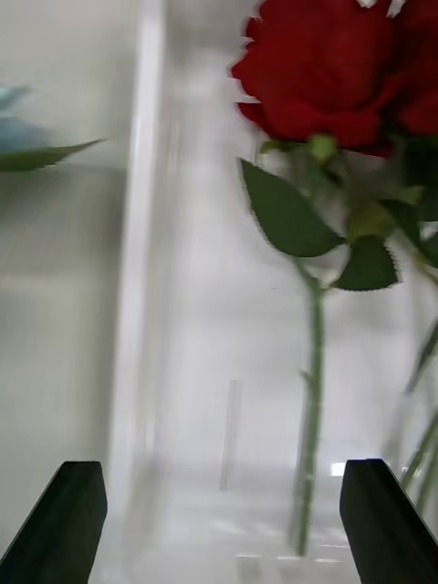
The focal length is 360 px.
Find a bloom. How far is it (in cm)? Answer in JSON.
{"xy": [300, 69], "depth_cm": 15.8}
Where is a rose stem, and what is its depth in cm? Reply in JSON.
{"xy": [306, 469], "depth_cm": 22.6}
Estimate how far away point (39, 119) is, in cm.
21.8
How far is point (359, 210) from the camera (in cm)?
21.2
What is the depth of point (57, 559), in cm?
7.5
